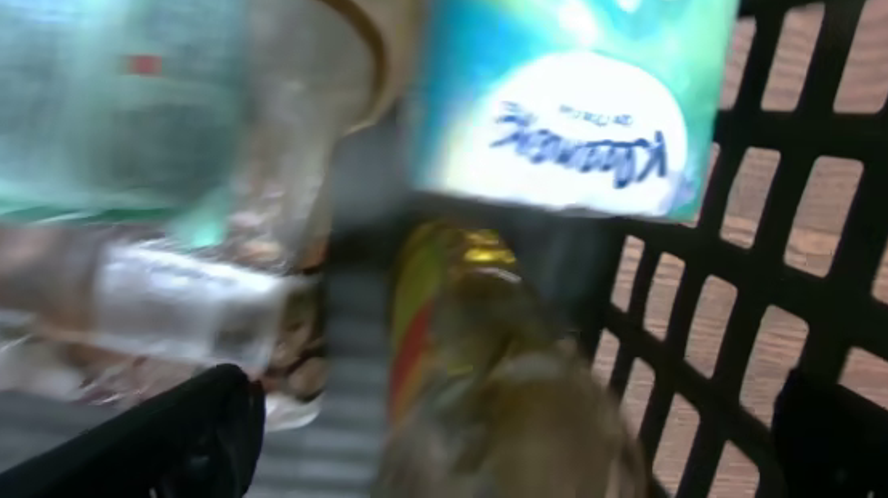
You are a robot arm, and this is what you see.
**Estimate how far the pale green pack at [116, 68] sits to the left or right of the gripper tips. [centimetres] No need to be exact. Leave out the unit. Count right as positive.**
-9

**Given the gripper's current pointing direction, how far ahead of the fingertips is the pale green pack at [116, 68] (centimetres)? No need to be exact. Leave out the unit.**
5

